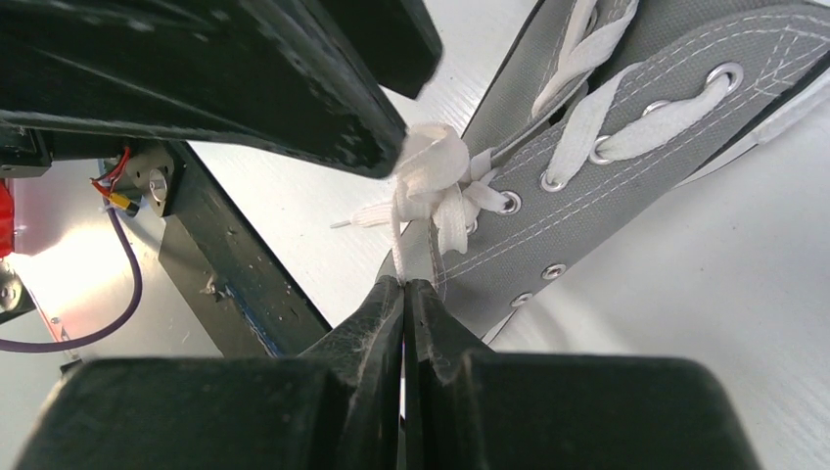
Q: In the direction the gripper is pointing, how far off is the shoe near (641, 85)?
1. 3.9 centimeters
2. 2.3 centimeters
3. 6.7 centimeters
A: 2. 2.3 centimeters
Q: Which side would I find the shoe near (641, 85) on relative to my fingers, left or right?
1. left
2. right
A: 2. right
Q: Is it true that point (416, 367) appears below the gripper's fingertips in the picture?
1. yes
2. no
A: 1. yes
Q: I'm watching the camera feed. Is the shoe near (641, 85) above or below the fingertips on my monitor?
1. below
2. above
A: 2. above
